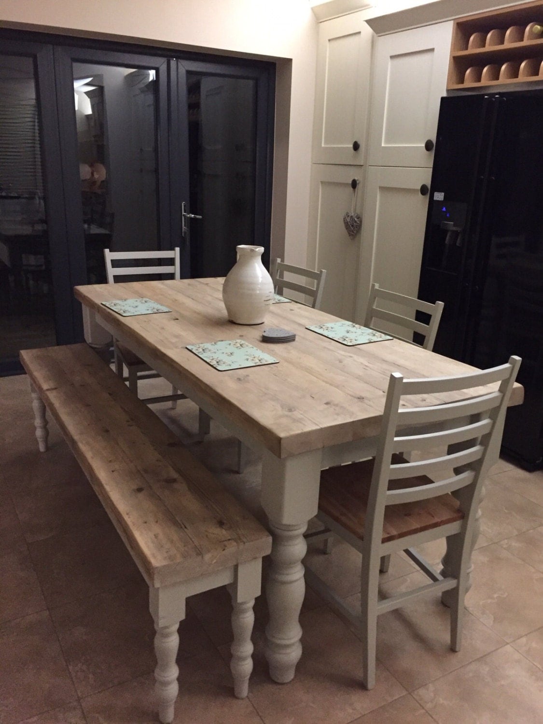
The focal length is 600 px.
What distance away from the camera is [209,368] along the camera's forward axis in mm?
1805

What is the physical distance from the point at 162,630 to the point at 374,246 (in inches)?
110

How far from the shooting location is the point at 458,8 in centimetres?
296

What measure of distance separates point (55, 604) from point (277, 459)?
0.98 metres

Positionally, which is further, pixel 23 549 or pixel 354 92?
pixel 354 92

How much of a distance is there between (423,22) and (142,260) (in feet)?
7.53

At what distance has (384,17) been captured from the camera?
334cm

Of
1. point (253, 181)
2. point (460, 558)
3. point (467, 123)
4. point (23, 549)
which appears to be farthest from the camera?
point (253, 181)

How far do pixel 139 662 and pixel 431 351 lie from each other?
1457mm

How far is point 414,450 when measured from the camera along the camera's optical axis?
1453 mm

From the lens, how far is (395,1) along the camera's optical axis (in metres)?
3.41

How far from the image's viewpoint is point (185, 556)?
1382 millimetres

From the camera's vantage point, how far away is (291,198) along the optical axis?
4.25 m

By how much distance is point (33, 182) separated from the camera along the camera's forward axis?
3654 mm

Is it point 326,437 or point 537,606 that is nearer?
point 326,437

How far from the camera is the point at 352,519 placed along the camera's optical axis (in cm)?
164

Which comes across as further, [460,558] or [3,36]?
[3,36]

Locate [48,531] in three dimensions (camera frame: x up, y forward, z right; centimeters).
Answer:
(-64, 228, -84)

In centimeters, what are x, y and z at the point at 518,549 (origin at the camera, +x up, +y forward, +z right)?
(-71, 229, 94)

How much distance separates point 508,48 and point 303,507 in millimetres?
2424

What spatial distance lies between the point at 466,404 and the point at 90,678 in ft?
4.09

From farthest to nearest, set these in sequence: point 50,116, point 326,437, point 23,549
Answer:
point 50,116 > point 23,549 > point 326,437

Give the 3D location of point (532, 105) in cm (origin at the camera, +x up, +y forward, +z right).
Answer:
(111, 261, 113)
